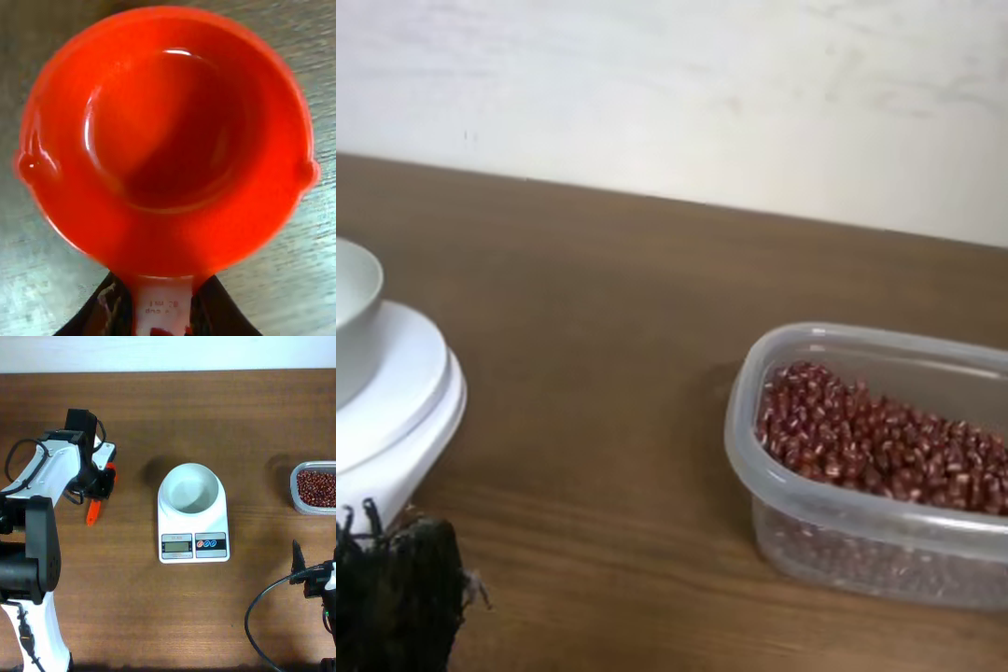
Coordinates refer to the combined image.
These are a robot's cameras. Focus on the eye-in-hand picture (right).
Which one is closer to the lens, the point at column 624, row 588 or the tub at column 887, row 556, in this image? Between the point at column 624, row 588 and the tub at column 887, row 556, the lens is nearest to the tub at column 887, row 556.
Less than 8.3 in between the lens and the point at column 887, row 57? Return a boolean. False
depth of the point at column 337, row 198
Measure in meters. The z-distance from the camera to the point at column 337, row 198 is 0.587 m.
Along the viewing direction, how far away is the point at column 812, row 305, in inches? The range from the camera to the point at column 812, row 305 is 17.9 in.
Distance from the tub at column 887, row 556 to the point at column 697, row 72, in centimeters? The vector from the point at column 697, row 72 to the tub at column 887, row 556 has a length of 46.8 cm.
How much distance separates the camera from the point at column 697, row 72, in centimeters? From the lens, the point at column 697, row 72 is about 55.4 cm away.
